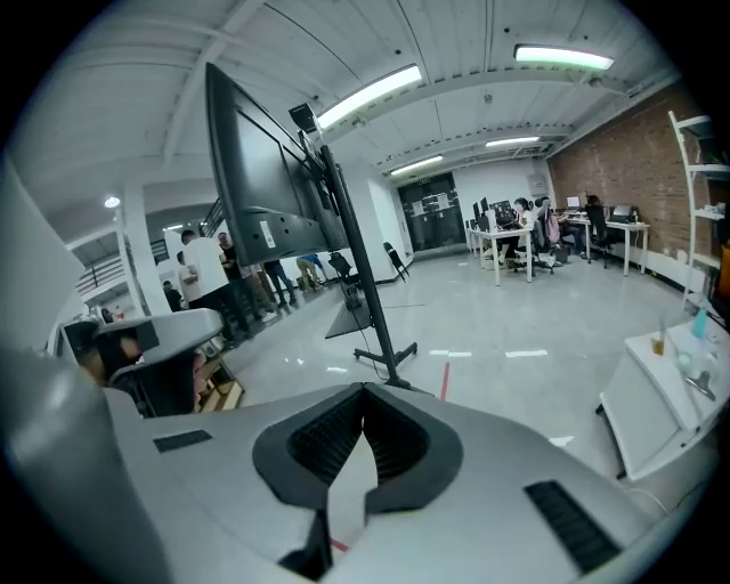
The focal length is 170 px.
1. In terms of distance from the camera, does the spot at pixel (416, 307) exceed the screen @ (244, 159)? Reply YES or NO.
YES
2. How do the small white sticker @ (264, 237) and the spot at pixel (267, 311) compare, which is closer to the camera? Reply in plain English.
That would be the small white sticker @ (264, 237).
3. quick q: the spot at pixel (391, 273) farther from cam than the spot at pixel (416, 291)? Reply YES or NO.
YES
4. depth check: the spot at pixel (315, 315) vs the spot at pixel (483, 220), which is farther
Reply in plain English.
The spot at pixel (315, 315) sits farther back.
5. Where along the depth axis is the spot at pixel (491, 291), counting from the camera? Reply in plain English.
Estimated at 2.1 metres.
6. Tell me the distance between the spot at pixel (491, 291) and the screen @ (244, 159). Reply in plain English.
The distance is about 2.7 metres.
